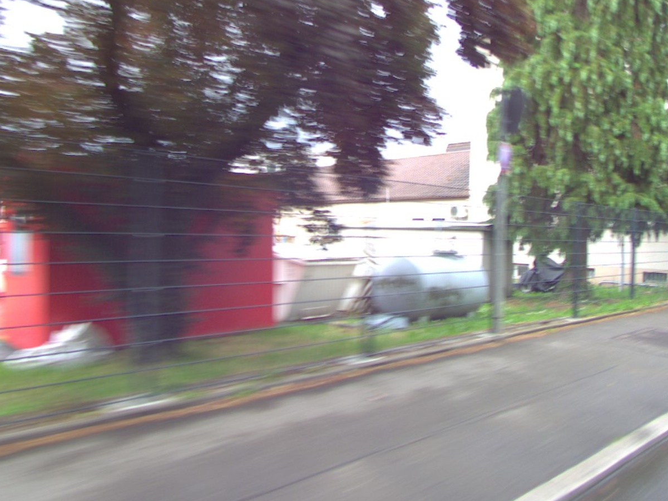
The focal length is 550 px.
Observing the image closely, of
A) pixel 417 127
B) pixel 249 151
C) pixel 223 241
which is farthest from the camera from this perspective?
pixel 417 127

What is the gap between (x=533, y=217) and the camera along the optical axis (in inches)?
558

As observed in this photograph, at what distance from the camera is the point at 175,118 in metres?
5.12

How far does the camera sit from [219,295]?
29.6 feet

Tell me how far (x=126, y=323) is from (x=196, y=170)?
6.57ft

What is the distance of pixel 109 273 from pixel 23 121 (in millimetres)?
2075

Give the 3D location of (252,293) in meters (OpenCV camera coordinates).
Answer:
(-1.42, 0.72, 9.51)

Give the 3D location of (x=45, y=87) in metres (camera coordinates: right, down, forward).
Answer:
(-2.80, -1.52, 5.17)

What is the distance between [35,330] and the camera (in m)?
7.24

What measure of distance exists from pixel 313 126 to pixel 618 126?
951 centimetres

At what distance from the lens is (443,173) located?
97.0 ft

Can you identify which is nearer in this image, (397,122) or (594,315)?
(397,122)

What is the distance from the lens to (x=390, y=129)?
28.3 feet

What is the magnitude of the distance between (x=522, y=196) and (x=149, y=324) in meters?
10.4

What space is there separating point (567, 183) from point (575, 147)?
1020 mm

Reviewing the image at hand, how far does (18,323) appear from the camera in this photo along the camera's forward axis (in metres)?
7.89

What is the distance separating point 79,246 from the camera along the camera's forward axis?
224 inches

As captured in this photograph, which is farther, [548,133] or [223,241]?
[548,133]

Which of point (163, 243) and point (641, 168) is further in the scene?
point (641, 168)

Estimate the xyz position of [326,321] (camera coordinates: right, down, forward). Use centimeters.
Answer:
(-16, 126, 1019)

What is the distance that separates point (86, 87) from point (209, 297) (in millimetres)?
4758

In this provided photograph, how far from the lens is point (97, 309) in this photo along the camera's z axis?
7630mm

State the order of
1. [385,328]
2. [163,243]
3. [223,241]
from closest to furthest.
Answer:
[163,243]
[223,241]
[385,328]
